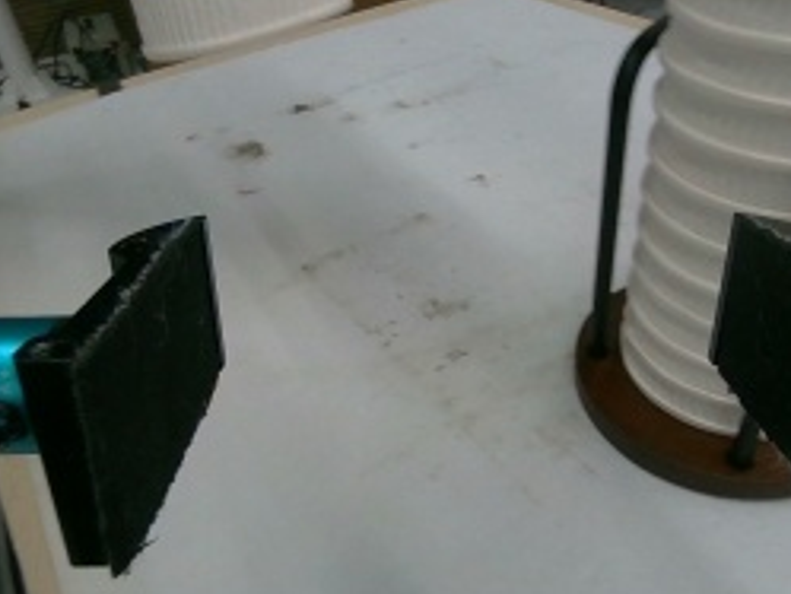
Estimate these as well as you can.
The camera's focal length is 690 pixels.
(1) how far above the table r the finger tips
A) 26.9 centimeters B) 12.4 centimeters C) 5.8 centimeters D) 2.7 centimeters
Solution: B)
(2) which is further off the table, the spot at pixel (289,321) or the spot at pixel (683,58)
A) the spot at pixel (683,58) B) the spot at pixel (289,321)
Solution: A)
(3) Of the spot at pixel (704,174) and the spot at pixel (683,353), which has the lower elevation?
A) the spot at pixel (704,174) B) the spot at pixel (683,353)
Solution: B)
